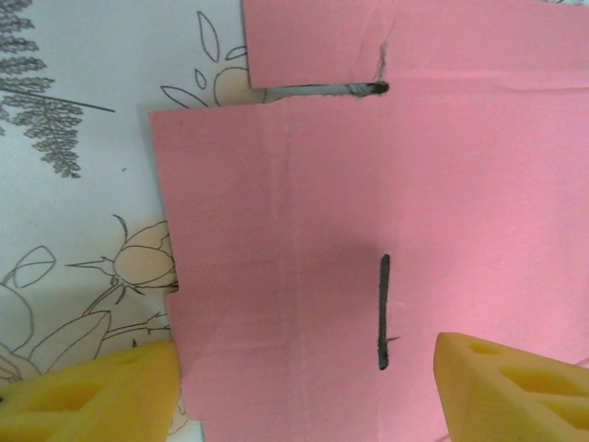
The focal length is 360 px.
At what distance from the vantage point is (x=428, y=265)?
0.395ft

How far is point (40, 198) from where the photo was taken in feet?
0.24

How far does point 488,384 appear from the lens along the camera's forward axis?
6.7 cm

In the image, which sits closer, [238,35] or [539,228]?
[238,35]

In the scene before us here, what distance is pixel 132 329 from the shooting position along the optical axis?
8.8 centimetres

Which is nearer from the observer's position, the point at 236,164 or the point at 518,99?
the point at 236,164

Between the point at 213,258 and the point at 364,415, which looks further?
the point at 364,415

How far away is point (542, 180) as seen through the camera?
134 millimetres

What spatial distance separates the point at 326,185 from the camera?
9.7 centimetres

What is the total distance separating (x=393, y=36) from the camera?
0.318 feet

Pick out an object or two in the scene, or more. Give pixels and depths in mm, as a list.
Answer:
- narrow dark slit (384,311): 116 mm
- paper box (304,230): 97 mm

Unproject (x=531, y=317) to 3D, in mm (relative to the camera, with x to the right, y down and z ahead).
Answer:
(100, 41, 151)

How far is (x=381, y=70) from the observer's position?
98mm

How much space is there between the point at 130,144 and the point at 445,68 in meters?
0.09

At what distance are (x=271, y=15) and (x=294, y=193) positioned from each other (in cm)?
4.3

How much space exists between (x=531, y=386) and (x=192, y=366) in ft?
0.26

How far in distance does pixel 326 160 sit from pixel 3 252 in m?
0.08

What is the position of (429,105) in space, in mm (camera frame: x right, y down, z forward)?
(39, -34, 106)
